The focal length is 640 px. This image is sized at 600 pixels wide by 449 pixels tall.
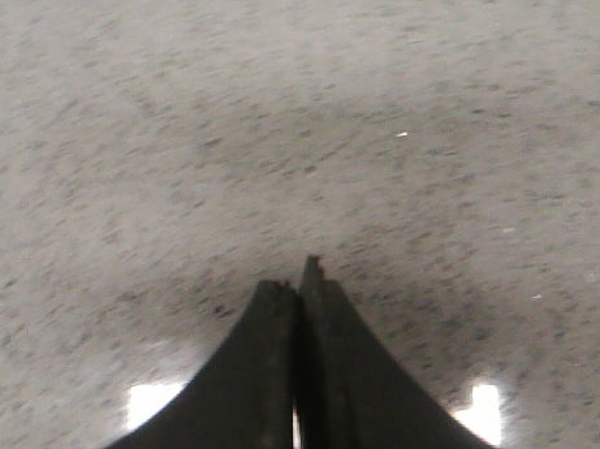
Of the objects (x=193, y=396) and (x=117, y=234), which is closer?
(x=193, y=396)

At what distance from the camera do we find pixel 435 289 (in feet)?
0.743

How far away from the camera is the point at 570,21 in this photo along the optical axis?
0.767 ft

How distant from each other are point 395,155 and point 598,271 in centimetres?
8.0

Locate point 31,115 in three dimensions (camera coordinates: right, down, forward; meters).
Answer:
(-0.103, -0.042, 0.244)

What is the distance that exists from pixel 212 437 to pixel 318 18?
0.653 ft

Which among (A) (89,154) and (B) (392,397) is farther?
(A) (89,154)

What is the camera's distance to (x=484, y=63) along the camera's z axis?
0.234 meters

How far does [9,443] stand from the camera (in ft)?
0.756

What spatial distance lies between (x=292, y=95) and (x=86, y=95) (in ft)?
0.260

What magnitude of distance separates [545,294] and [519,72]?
81mm

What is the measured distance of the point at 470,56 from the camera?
23.5 cm

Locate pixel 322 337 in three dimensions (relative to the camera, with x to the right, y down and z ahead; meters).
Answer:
(0.003, 0.017, 0.097)

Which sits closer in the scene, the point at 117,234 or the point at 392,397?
the point at 392,397

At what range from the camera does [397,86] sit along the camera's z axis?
23.5 cm

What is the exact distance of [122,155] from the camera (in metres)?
0.239

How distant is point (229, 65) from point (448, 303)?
0.391 ft

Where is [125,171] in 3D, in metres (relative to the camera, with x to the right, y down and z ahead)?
(-0.065, -0.020, 0.239)

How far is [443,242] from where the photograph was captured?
0.748ft

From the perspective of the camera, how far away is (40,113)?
0.244 metres

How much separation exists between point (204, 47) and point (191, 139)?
3.7cm
